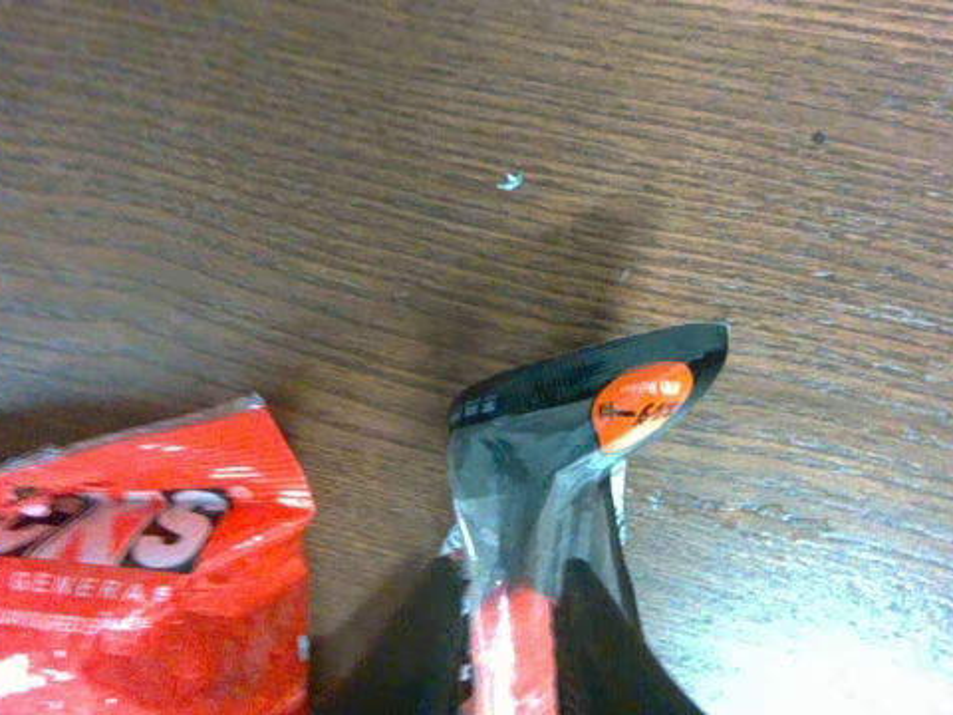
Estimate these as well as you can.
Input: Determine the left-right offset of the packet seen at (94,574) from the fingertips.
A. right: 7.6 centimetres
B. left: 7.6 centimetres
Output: B
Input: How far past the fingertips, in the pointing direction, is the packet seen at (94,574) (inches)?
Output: 0.7 inches
